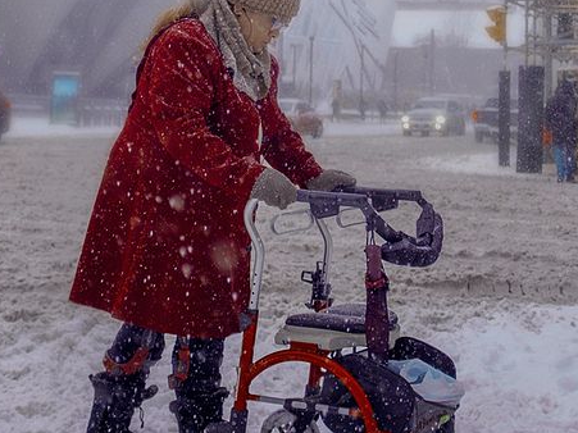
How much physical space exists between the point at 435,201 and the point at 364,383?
9.67 metres

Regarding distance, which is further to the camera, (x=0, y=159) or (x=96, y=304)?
(x=0, y=159)

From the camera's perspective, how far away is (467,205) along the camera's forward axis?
39.3ft

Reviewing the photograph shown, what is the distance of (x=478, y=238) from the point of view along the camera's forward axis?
9071mm

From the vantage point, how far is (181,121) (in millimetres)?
2787

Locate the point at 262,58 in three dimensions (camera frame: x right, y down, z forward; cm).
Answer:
(-8, -49, 311)

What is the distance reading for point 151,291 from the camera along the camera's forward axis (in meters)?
2.96

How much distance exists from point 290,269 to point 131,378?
4141 mm

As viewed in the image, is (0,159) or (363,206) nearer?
(363,206)

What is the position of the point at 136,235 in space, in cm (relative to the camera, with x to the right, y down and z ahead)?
(-45, 6, 300)

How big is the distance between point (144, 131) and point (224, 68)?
0.31m

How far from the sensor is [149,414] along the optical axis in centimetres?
378

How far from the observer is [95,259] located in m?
3.12

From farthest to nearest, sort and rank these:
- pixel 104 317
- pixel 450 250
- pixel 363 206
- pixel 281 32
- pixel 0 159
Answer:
1. pixel 0 159
2. pixel 450 250
3. pixel 104 317
4. pixel 281 32
5. pixel 363 206

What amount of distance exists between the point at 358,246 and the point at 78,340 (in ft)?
13.0

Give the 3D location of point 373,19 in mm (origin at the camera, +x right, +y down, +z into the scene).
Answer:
(5770, -13424, 69413)

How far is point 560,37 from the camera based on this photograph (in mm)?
19394

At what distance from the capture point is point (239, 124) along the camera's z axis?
2997mm

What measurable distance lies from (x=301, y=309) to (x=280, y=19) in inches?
118

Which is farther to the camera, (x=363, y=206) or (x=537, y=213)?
(x=537, y=213)

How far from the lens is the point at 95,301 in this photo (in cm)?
312

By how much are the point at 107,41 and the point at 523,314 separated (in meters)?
47.7

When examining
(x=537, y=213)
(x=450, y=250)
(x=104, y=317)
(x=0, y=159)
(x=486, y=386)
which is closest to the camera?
(x=486, y=386)
